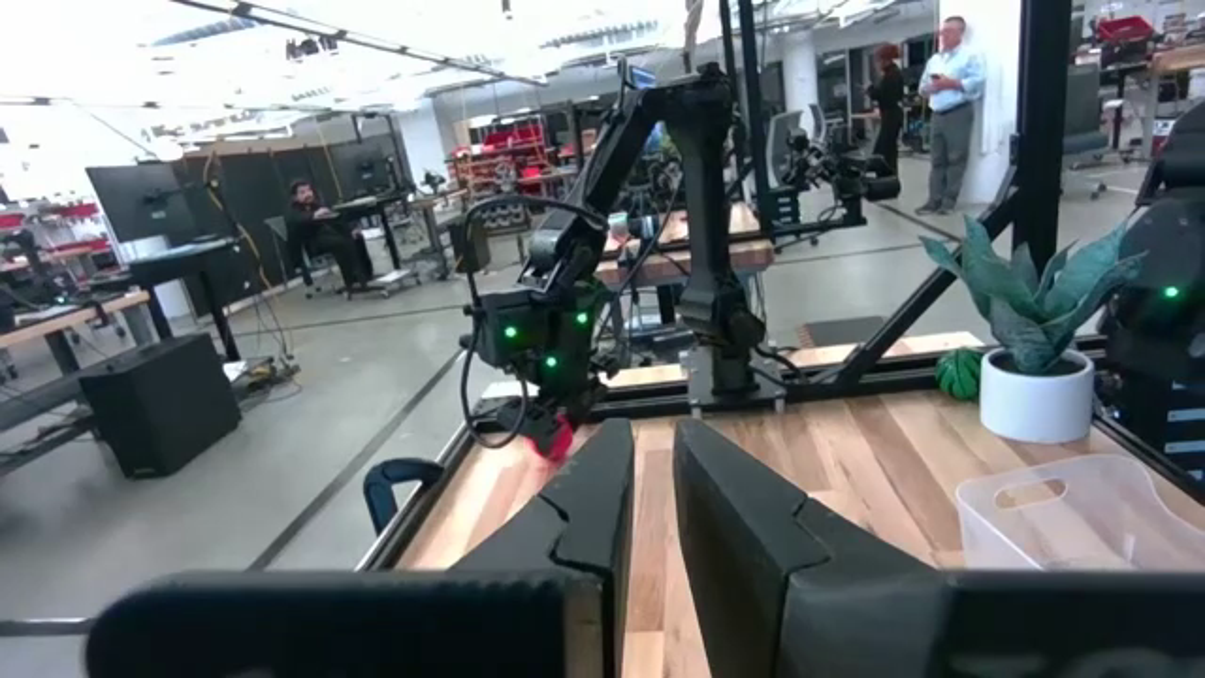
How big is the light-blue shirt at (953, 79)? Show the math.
Real size ≈ 37.3 cm
Endpoints: (942, 51), (962, 102)
Size in pixels = √((962 - 942)² + (102 - 51)²) = 55 px
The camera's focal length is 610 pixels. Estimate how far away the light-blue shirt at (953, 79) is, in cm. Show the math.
Depth = focal length × real size / size in pixels = 610 × 37.3 / 55 = 413.7 cm
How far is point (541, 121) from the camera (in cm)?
507.4
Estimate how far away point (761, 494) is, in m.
0.076
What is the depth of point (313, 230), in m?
4.987
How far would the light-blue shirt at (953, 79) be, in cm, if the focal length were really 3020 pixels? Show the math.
Depth = focal length × real size / size in pixels = 3020 × 37.3 / 55 = 2048.1 cm
